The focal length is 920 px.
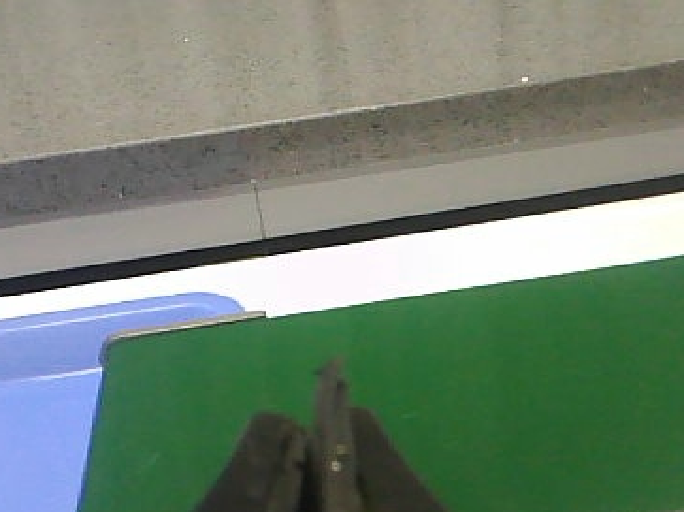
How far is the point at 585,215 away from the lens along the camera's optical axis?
24.56 inches

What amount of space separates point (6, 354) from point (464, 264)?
281 millimetres

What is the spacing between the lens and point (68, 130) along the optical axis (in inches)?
23.53

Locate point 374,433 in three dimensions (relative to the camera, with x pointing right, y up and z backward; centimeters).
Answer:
(0.4, -2.0, -10.5)

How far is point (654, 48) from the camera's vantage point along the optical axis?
2.044 ft

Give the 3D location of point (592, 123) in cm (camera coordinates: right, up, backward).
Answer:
(16.2, 8.6, -60.7)

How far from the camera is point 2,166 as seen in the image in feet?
1.861

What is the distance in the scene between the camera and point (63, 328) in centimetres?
51.8

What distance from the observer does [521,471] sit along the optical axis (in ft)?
1.111

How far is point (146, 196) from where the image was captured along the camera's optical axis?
1.938 feet

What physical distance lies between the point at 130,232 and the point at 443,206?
8.29 inches

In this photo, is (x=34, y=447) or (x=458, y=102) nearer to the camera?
(x=34, y=447)

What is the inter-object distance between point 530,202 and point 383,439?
0.551 m

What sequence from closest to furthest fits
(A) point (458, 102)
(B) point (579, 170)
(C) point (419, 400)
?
1. (C) point (419, 400)
2. (A) point (458, 102)
3. (B) point (579, 170)

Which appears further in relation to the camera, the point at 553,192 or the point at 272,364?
the point at 553,192

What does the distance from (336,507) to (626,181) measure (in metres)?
0.582

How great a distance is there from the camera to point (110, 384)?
0.409 m

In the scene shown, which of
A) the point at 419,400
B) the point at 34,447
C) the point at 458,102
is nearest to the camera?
the point at 419,400

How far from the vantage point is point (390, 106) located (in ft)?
1.905

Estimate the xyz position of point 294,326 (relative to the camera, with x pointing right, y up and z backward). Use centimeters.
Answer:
(-2.2, -3.3, -43.3)

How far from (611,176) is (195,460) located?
384 millimetres

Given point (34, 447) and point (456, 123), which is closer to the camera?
point (34, 447)

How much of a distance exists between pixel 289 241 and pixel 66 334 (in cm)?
17.2
